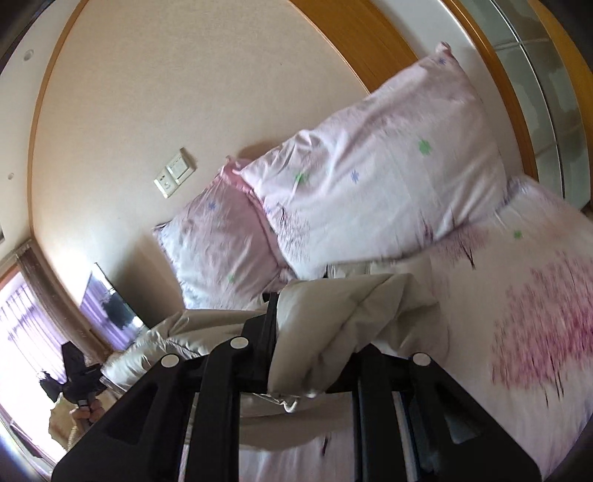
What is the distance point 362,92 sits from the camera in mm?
446

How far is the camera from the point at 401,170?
13.49 inches

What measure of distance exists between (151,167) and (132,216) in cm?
26.9

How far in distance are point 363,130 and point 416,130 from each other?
9.4 centimetres

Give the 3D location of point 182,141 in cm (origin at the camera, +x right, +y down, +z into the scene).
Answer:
(-34.8, -30.7, 59.4)

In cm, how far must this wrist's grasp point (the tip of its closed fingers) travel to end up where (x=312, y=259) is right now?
37.6

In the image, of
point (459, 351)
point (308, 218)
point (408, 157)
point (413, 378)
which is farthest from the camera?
point (308, 218)

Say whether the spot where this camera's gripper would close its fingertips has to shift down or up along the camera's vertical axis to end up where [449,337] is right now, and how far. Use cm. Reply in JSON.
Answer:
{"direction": "down", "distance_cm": 9.6}

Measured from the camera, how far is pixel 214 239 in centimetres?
60.5

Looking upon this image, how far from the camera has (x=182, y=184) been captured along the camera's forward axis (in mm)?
665

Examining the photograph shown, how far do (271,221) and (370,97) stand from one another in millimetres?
358

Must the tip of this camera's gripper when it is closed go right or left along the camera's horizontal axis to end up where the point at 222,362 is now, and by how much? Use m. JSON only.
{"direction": "left", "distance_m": 0.026}

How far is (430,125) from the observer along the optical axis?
0.301 meters

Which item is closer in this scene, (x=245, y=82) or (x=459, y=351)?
(x=459, y=351)

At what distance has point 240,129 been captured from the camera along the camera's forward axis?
55.0cm

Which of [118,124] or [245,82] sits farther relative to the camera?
[118,124]

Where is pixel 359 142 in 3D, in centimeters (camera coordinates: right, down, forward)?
(11.1, -17.2, 36.0)

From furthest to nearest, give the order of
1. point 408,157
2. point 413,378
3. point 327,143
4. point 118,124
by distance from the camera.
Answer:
point 118,124, point 327,143, point 408,157, point 413,378

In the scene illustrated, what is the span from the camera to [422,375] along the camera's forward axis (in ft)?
0.193

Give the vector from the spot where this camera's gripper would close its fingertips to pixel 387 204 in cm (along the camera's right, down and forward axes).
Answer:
(16.1, -10.1, 24.8)

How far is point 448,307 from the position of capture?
0.917 feet

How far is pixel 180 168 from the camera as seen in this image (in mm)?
637

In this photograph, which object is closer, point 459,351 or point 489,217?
point 459,351

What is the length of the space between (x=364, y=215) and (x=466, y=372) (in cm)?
31.4

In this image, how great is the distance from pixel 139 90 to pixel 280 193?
25.87 inches

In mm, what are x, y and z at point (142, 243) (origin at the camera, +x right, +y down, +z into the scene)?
(-670, 9, 841)

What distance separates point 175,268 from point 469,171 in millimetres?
869
